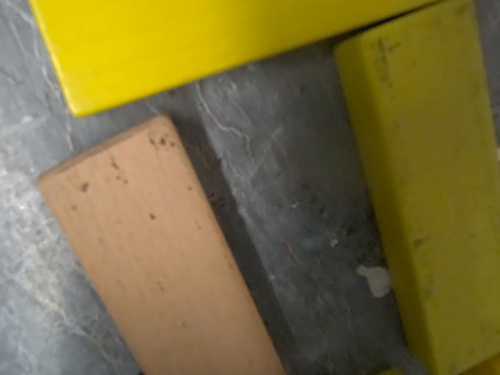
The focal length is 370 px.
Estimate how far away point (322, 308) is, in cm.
9.9
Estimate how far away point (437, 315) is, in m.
0.090
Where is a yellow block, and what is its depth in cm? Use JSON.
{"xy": [410, 65], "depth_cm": 7.7}
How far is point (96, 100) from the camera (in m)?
0.066
